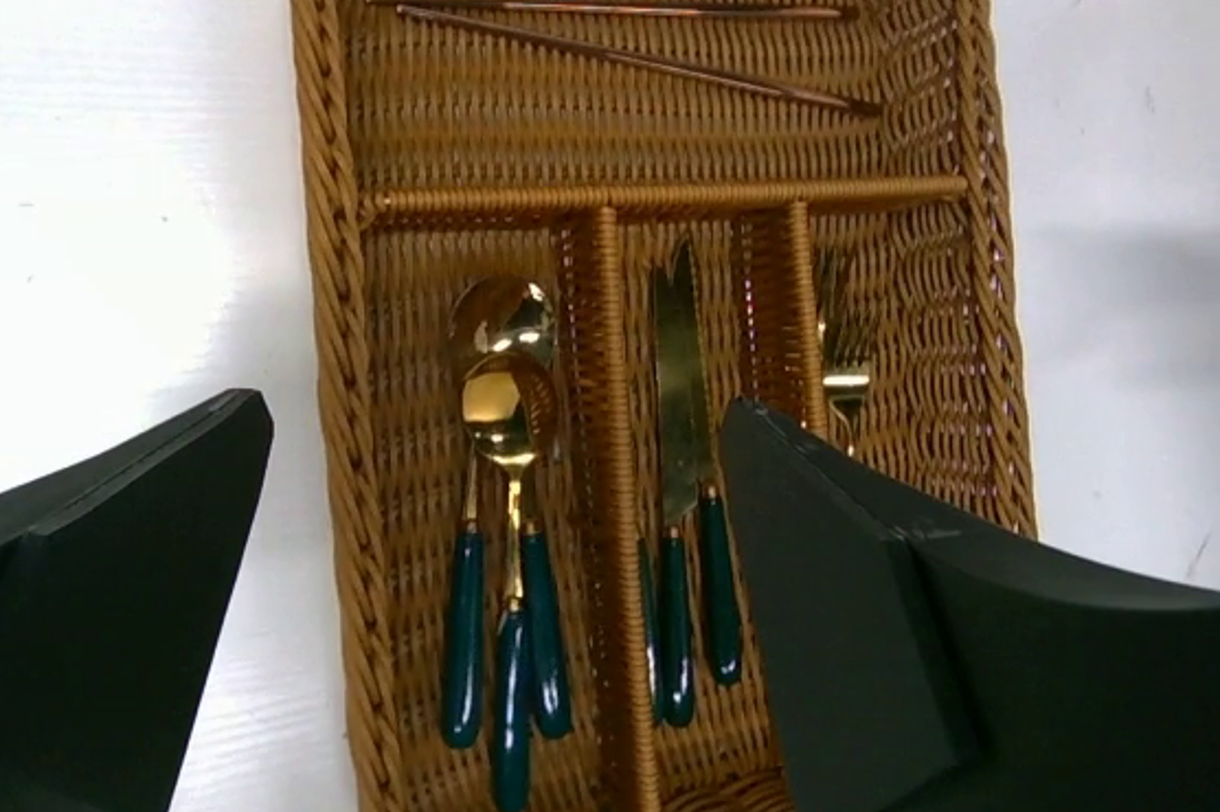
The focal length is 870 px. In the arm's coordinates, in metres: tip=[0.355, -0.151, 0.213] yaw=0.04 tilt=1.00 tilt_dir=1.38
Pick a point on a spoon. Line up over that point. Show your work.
Spoon: pixel (505, 314)
Going straight down, the gripper lands at: (359, 399)
Error right in the image ≈ 0.059 m
Error up in the image ≈ 0.032 m
Image right, in the arm's axes = (cos(yaw), sin(yaw)) = (cos(0.04), sin(0.04)) = (0.999, 0.040)
Image up, in the arm's axes = (-sin(yaw), cos(yaw)) = (-0.040, 0.999)
Move = error right · image right + error up · image up = 0.059 · (0.999, 0.040) + 0.032 · (-0.040, 0.999) = (0.058, 0.034) m
Target = tip + move = (0.355, -0.151) + (0.058, 0.034) = (0.413, -0.117) m
Distance to move = √(0.058² + 0.034²) = 0.067 m
Already lined up (within 0.02 m)? 0.067 ≥ 0.02, so no
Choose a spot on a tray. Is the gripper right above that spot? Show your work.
Tray: pixel (466, 156)
Going straight down, the gripper lands at: (359, 399)
Error right in the image ≈ 0.049 m
Error up in the image ≈ 0.098 m
Image right, in the arm's axes = (cos(yaw), sin(yaw)) = (cos(0.04), sin(0.04)) = (0.999, 0.040)
Image up, in the arm's axes = (-sin(yaw), cos(yaw)) = (-0.040, 0.999)
Move = error right · image right + error up · image up = 0.049 · (0.999, 0.040) + 0.098 · (-0.040, 0.999) = (0.045, 0.100) m
Target = tip + move = (0.355, -0.151) + (0.045, 0.100) = (0.400, -0.051) m
Distance to move = √(0.045² + 0.100²) = 0.110 m
Lined up (within 0.02 m)? 0.110 ≥ 0.02, so no
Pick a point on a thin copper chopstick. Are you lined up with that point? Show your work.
Thin copper chopstick: pixel (769, 88)
Going straight down, the gripper lands at: (359, 399)
Error right in the image ≈ 0.189 m
Error up in the image ≈ 0.141 m
Image right, in the arm's axes = (cos(yaw), sin(yaw)) = (cos(0.04), sin(0.04)) = (0.999, 0.040)
Image up, in the arm's axes = (-sin(yaw), cos(yaw)) = (-0.040, 0.999)
Move = error right · image right + error up · image up = 0.189 · (0.999, 0.040) + 0.141 · (-0.040, 0.999) = (0.183, 0.148) m
Target = tip + move = (0.355, -0.151) + (0.183, 0.148) = (0.538, -0.003) m
Distance to move = √(0.183² + 0.148²) = 0.235 m
Lined up (within 0.02 m)? 0.235 ≥ 0.02, so no
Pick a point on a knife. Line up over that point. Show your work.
Knife: pixel (685, 440)
Going straight down, the gripper lands at: (359, 399)
Error right in the image ≈ 0.147 m
Error up in the image ≈ -0.018 m
Image right, in the arm's axes = (cos(yaw), sin(yaw)) = (cos(0.04), sin(0.04)) = (0.999, 0.040)
Image up, in the arm's axes = (-sin(yaw), cos(yaw)) = (-0.040, 0.999)
Move = error right · image right + error up · image up = 0.147 · (0.999, 0.040) + (-0.018) · (-0.040, 0.999) = (0.148, -0.012) m
Target = tip + move = (0.355, -0.151) + (0.148, -0.012) = (0.503, -0.163) m
Distance to move = √(0.148² + (-0.012)²) = 0.148 m
Already lined up (within 0.02 m)? 0.148 ≥ 0.02, so no
